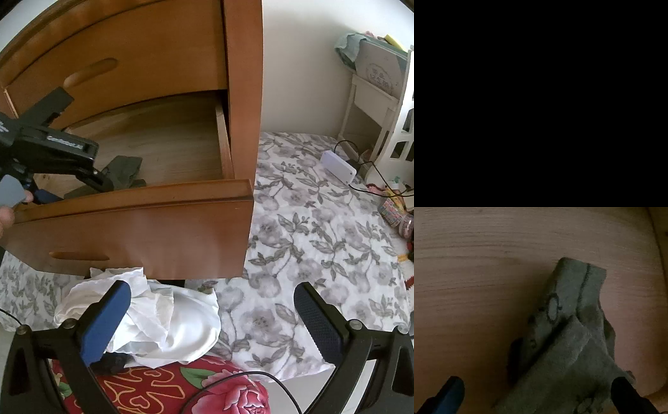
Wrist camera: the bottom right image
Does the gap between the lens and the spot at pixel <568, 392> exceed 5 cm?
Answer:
Yes.
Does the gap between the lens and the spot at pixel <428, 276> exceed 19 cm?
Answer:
No.
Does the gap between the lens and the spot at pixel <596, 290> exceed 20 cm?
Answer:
No.
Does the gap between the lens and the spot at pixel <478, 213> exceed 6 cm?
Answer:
Yes.
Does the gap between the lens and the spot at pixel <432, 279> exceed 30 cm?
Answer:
No.
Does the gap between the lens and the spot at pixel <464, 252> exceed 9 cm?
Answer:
Yes.
